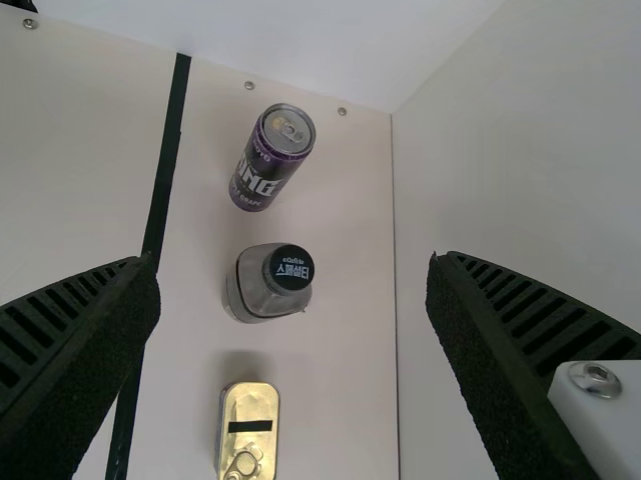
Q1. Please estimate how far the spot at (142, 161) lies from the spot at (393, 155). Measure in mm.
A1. 349

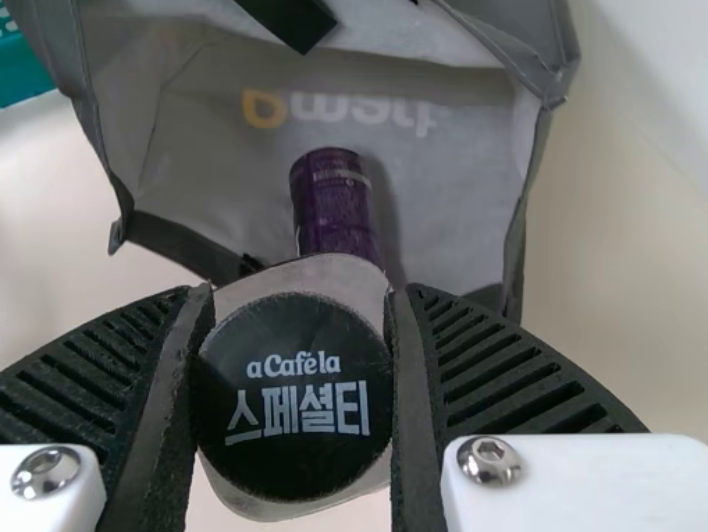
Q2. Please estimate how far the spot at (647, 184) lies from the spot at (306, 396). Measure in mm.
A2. 445

